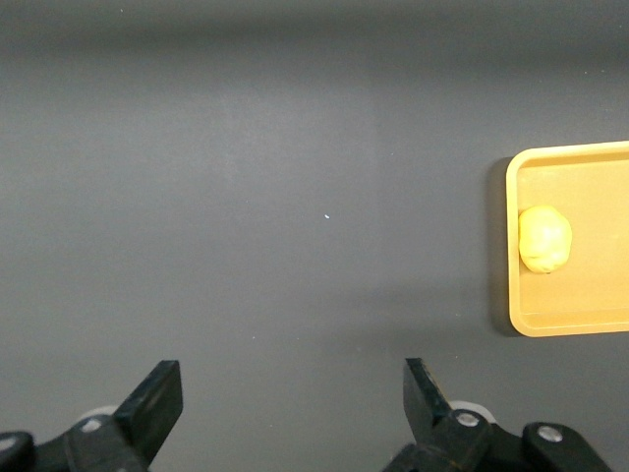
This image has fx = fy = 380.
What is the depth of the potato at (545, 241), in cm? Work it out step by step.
Actual size ≈ 9.0 cm
Edge pixels: (545, 206), (545, 272)
Size in the image = 272 - 206 = 66 px
Distance = focal length × actual size / size in the image = 380 × 9.0 / 66 = 51.8 cm
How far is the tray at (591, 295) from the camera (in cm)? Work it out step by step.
Actual size ≈ 26.1 cm
Edge pixels: (567, 147), (567, 333)
Size in the image = 333 - 147 = 186 px
Distance = focal length × actual size / size in the image = 380 × 26.1 / 186 = 53.3 cm
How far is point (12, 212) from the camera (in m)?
0.57
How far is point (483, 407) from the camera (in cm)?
57.8
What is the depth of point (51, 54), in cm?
54.9
